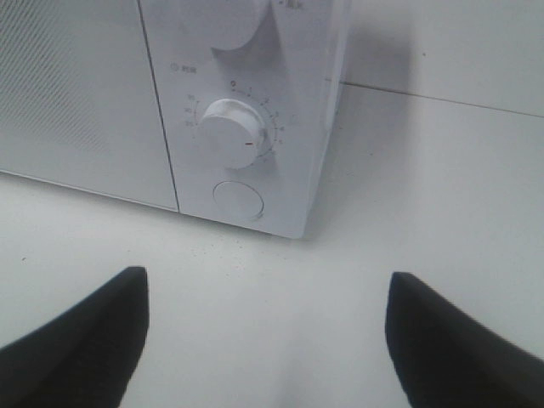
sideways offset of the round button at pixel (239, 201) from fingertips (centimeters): left by 2
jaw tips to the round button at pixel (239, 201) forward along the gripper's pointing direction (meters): 0.16
